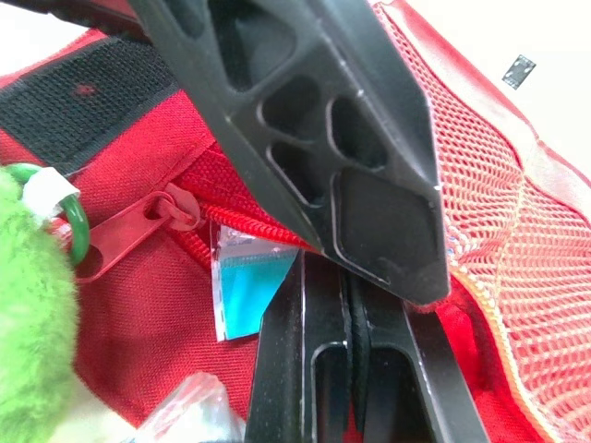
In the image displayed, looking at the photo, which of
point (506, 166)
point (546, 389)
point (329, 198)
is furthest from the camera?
point (506, 166)

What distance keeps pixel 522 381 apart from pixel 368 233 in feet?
0.176

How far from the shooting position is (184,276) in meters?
0.099

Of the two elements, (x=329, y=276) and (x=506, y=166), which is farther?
(x=506, y=166)

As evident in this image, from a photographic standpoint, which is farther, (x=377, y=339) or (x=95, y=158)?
(x=95, y=158)

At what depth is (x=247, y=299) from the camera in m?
0.095

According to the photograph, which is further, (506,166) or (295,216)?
(506,166)

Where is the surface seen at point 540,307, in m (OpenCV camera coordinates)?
(0.066, 0.024, 0.096)

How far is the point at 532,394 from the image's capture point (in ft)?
0.255

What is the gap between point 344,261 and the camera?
6.2 cm

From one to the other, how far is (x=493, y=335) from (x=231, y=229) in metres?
0.068

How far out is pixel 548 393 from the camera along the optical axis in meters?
0.080

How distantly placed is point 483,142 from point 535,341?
0.067 m

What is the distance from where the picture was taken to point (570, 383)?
0.280 ft

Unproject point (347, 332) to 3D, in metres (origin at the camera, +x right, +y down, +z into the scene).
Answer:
(0.009, 0.019, 0.061)

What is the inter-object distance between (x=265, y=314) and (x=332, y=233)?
0.019m

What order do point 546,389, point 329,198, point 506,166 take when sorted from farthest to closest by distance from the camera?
point 506,166 → point 546,389 → point 329,198

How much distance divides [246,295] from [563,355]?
3.18 inches

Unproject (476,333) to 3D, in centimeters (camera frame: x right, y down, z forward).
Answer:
(4.1, 2.6, 8.1)

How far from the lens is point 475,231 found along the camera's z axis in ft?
0.296

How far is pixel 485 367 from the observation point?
8.0 centimetres

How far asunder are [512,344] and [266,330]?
5.7 centimetres

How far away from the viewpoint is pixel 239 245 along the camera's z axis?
0.322 ft
